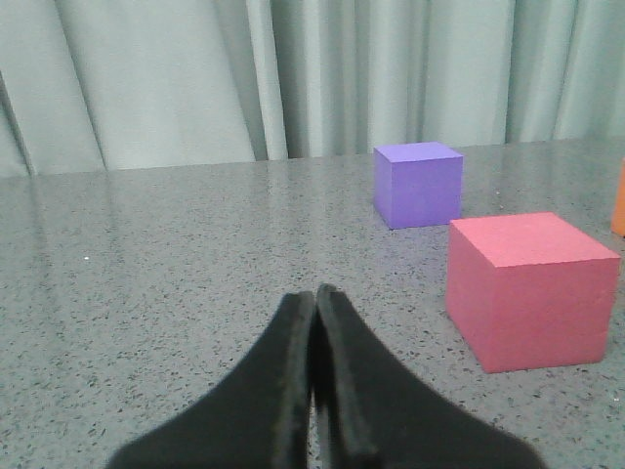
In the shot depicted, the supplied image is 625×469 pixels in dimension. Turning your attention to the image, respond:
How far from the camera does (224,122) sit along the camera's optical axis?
2.086ft

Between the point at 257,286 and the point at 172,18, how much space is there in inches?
16.04

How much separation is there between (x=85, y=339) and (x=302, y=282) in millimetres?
137

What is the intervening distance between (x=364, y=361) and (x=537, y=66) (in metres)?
0.674

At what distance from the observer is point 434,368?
0.794ft

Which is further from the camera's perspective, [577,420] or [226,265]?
[226,265]

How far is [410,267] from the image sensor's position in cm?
34.4

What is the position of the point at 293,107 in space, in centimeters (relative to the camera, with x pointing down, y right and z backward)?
(-14.5, -2.7, -66.2)

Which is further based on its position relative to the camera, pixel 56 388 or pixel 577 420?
pixel 56 388

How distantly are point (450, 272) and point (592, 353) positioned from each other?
0.078 metres

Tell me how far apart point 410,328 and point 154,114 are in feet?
1.568

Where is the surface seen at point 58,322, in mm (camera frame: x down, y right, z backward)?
(68, -159, -300)

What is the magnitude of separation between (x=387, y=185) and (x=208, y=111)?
12.43 inches

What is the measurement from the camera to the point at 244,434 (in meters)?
0.061

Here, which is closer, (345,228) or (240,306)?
(240,306)

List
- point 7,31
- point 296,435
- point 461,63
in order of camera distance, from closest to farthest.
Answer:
point 296,435
point 7,31
point 461,63

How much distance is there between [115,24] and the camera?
0.585 m

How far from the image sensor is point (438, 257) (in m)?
0.356

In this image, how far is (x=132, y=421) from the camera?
220mm

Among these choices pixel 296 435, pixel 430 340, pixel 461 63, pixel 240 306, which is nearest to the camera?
pixel 296 435

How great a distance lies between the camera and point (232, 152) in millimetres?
651

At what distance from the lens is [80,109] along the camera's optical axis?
61.1 cm

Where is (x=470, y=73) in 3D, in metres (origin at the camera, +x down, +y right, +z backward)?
(-0.186, 0.210, -0.646)
